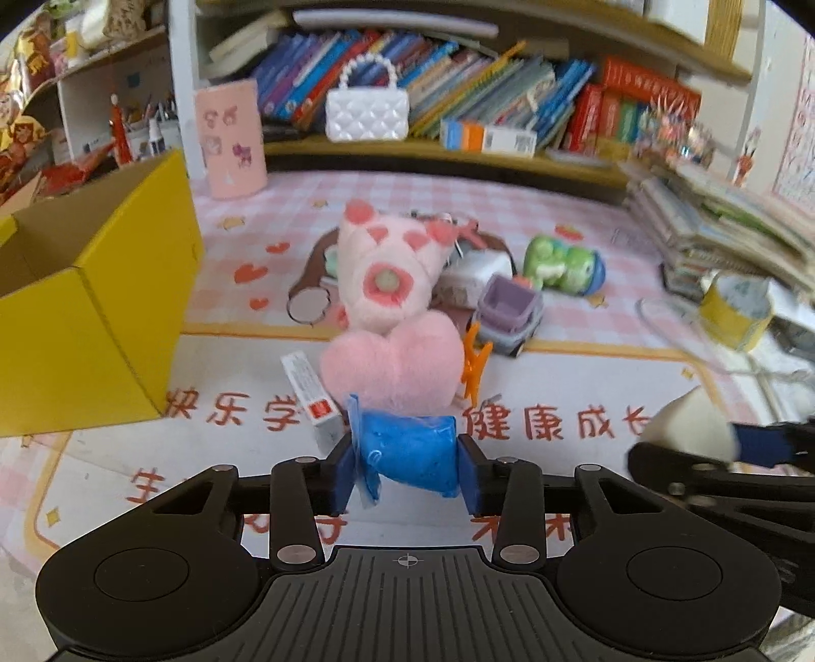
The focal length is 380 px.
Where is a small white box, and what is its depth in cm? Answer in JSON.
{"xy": [324, 414], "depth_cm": 18.5}
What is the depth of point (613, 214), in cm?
48.9
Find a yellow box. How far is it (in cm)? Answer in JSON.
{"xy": [100, 265], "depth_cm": 14.2}
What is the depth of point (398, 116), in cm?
48.8
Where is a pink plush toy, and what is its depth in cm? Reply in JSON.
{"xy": [391, 260], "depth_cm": 22.9}
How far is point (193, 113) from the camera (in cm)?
44.5
